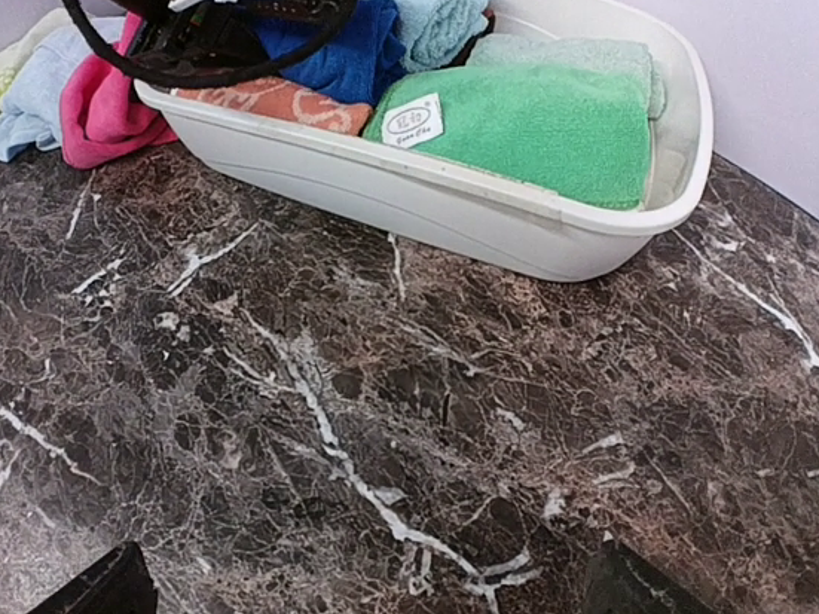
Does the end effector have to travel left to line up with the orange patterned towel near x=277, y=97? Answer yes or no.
yes

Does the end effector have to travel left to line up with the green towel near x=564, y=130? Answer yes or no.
no

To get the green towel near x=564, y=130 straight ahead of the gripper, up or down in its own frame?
up

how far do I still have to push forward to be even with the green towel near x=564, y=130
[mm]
about 175 mm

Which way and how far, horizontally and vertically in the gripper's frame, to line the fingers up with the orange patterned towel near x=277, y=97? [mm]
54 mm to the left / 86 mm up

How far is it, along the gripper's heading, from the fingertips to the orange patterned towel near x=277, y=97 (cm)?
about 24.3 cm

